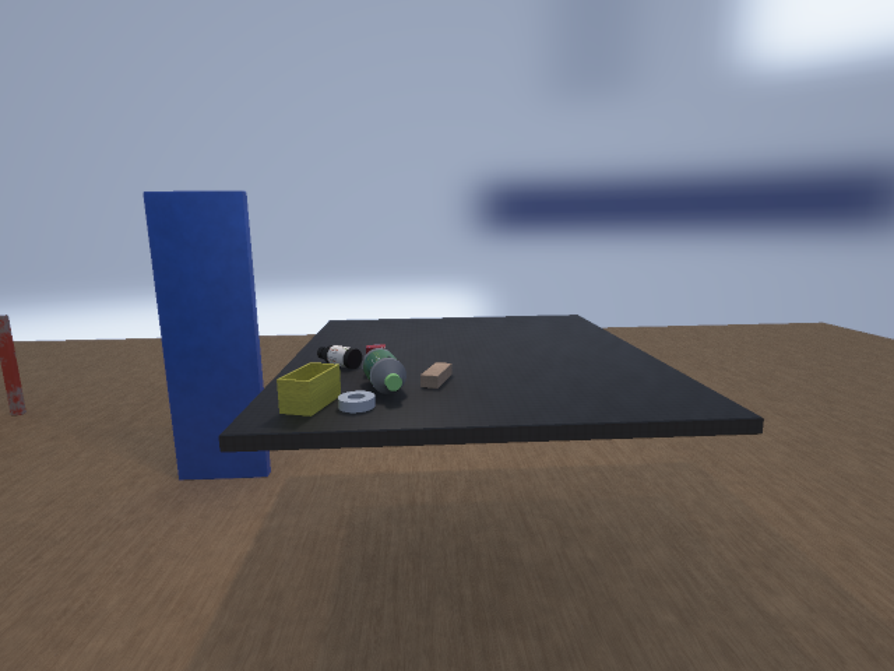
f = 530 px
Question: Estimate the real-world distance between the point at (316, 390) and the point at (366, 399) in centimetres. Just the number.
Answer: 8.8

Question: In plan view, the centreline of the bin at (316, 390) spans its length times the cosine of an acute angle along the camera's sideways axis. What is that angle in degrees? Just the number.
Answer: 76

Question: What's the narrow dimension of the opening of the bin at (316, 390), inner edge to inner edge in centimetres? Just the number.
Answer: 5.3

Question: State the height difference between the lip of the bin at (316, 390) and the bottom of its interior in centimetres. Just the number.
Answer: 5.8

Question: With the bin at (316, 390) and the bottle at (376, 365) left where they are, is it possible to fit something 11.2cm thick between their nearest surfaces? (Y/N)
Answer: N

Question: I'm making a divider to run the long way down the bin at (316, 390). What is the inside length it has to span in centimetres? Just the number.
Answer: 10.9

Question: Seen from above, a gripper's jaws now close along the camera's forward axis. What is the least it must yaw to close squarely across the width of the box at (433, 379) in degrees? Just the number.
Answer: 74

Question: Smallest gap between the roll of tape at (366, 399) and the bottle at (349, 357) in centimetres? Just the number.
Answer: 21.5

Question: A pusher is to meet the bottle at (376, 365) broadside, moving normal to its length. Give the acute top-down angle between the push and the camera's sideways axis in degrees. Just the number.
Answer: 18

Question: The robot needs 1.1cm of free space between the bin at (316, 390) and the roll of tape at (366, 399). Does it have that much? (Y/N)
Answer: Y

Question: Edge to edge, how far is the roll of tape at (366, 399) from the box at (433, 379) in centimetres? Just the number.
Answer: 12.3

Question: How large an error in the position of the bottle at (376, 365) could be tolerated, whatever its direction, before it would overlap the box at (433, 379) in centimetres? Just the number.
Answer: 3.4

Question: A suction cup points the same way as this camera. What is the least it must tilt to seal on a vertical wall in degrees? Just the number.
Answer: 12

